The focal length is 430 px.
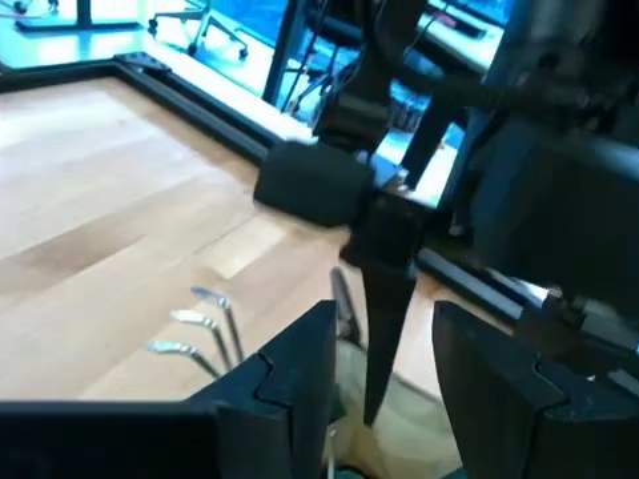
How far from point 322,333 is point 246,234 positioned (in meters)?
0.42

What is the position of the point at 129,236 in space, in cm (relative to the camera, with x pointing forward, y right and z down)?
(44.4, -19.0, -0.3)

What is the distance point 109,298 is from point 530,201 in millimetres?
369

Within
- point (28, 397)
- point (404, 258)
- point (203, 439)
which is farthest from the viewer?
point (28, 397)

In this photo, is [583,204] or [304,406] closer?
[304,406]

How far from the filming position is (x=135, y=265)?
1.366ft

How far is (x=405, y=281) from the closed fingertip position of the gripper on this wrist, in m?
0.05

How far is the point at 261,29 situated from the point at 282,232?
3.32 m

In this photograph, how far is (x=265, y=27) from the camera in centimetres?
337.0

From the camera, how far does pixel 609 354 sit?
0.15m

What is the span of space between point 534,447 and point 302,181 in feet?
0.36

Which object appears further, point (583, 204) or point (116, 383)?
point (116, 383)

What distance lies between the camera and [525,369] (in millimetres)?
67

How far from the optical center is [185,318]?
39.0 cm

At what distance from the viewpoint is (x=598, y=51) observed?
5.47 inches

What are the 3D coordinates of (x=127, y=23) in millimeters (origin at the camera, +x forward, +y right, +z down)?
(3237, -1407, -1588)

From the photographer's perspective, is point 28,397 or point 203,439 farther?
point 28,397

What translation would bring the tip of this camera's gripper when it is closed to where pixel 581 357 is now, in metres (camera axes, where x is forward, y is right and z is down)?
(0.049, 0.084, 0.025)

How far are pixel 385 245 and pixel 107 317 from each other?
0.984 feet

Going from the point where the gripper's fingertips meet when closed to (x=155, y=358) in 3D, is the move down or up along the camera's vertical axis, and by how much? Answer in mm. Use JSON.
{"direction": "down", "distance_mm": 76}

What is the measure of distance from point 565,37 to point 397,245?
93mm

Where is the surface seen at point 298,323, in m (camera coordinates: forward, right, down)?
(0.089, -0.004, 0.017)

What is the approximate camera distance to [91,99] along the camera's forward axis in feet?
1.99

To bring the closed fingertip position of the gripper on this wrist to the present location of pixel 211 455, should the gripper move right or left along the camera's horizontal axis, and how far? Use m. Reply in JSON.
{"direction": "left", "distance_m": 0.025}

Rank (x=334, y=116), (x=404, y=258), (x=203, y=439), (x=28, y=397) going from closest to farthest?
1. (x=203, y=439)
2. (x=404, y=258)
3. (x=28, y=397)
4. (x=334, y=116)

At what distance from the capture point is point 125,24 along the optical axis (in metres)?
3.21

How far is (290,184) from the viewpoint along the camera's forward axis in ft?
0.50
